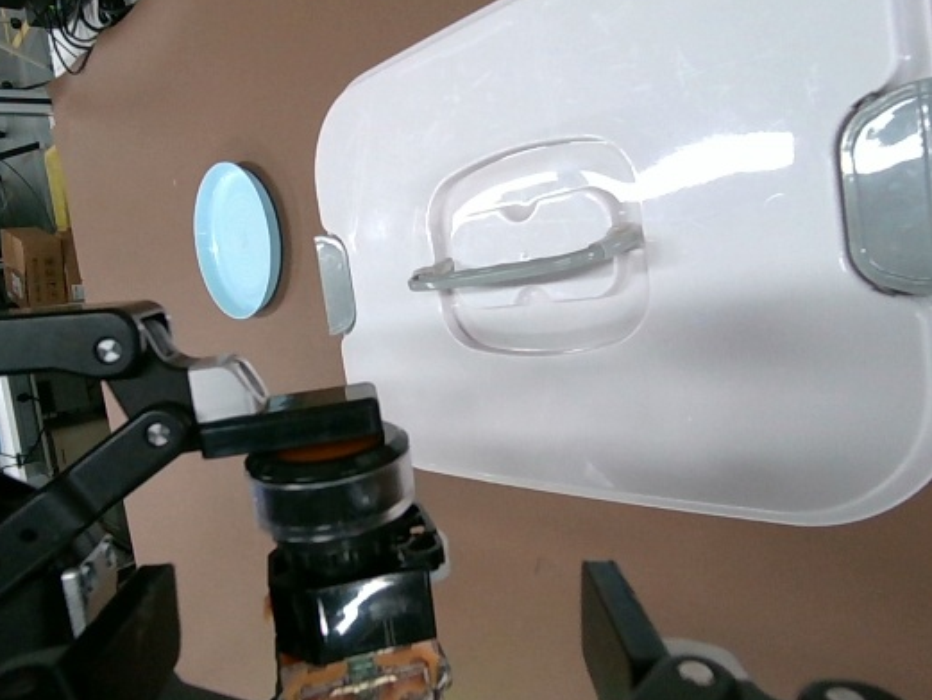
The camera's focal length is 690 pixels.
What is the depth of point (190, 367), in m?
0.145
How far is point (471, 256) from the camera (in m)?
0.361
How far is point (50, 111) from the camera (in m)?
1.288
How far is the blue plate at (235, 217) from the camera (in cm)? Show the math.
Actual size ≈ 17.6 cm
Edge pixels: (227, 164), (248, 315)
Size in the image = √((248 - 227)² + (315 - 164)²) = 152 px
Depth = focal length × actual size / size in the image = 690 × 17.6 / 152 = 79.9 cm
